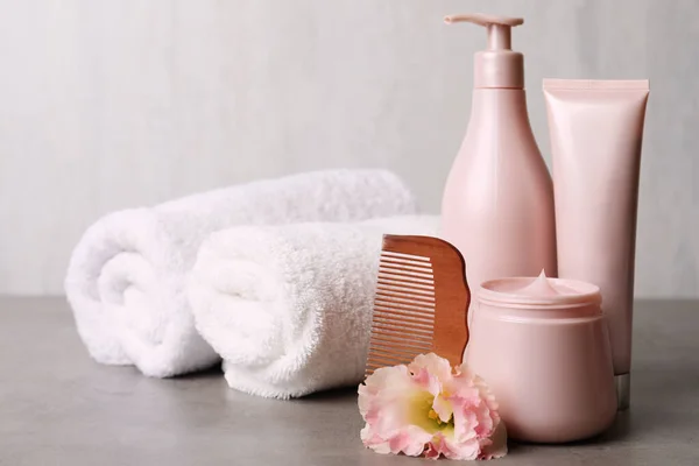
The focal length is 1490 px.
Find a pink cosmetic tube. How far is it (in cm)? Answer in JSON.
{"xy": [600, 196], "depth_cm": 84.2}
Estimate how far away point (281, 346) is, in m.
0.904
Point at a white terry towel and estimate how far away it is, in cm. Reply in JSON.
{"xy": [167, 251], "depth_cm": 97.0}
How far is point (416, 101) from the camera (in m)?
1.340
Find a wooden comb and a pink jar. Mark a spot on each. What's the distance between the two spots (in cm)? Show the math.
Wooden comb: pixel (418, 302), depth: about 86.4 cm
Pink jar: pixel (544, 357), depth: about 78.7 cm
Offset across the image: about 6.8 cm
Depth offset = 86.4 - 78.7 = 7.7 cm
Straight-line distance = sqrt(offset across the image^2 + depth offset^2) = sqrt(6.8^2 + 7.7^2) = 10.3 cm
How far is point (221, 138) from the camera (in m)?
1.347
